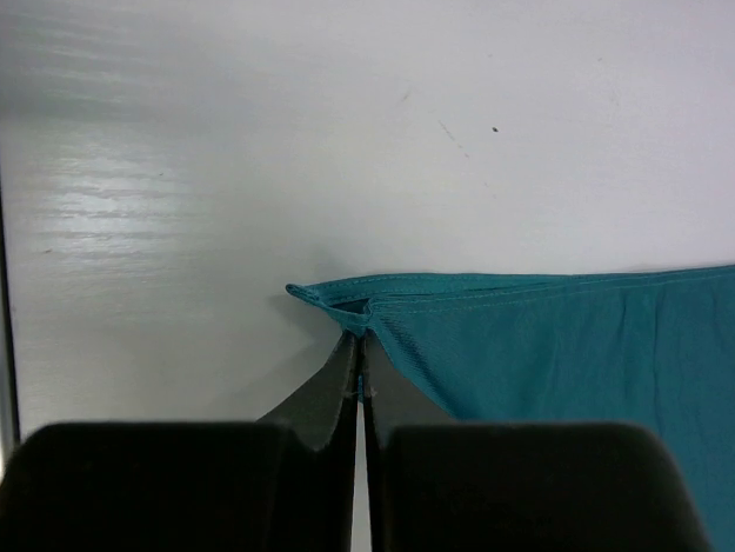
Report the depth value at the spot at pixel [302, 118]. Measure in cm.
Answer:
I'd estimate 15.9 cm.
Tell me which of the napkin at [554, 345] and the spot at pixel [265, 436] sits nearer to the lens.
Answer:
The spot at pixel [265, 436] is nearer.
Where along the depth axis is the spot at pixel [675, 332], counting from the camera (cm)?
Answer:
The camera is 27.1 cm from the spot at pixel [675, 332].
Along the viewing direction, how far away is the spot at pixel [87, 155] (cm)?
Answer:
I'd estimate 12.6 cm.
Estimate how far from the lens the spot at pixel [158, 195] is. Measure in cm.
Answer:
Looks like 13.5 cm.
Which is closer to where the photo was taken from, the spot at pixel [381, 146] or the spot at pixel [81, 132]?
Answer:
The spot at pixel [81, 132] is closer to the camera.
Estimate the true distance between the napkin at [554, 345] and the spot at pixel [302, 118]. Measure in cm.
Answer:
About 15.2 cm apart.
